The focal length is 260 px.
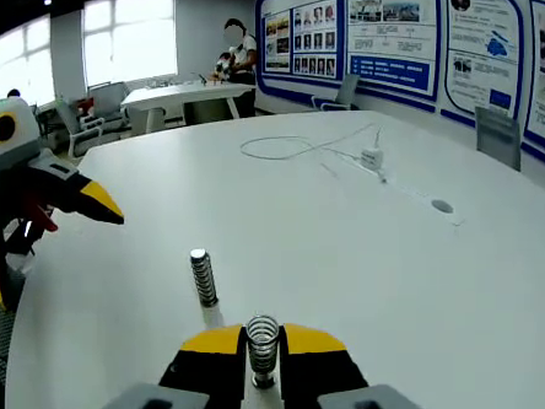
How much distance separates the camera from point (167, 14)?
330.8 cm

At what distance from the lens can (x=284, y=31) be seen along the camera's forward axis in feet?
11.04

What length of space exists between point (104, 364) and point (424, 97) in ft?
8.22

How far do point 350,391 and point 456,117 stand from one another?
7.557 feet

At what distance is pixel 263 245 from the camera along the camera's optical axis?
0.28m

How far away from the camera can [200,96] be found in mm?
2012

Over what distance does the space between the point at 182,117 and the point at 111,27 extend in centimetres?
219.9

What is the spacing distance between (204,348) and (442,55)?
94.75 inches

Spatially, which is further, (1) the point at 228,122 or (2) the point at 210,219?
(1) the point at 228,122

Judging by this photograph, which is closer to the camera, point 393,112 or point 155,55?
point 393,112

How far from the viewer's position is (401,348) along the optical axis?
0.547 ft

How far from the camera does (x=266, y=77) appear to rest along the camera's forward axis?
4223 mm

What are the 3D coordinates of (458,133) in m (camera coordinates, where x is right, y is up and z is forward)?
(1.530, 0.583, 1.671)

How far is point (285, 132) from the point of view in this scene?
0.69m

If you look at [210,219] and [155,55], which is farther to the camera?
[155,55]

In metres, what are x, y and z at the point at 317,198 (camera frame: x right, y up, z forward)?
(0.065, 0.009, 0.375)

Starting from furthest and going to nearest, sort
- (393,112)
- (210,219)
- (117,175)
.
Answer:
1. (393,112)
2. (117,175)
3. (210,219)

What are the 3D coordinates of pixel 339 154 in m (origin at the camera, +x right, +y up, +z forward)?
(0.146, 0.109, 0.544)

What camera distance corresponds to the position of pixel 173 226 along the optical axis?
0.31 meters

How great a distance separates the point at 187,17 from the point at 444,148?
4.63 metres

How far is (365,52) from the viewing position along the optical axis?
89.15 inches

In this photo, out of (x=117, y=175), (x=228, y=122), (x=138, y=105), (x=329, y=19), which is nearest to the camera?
(x=117, y=175)

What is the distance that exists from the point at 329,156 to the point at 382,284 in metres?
0.35
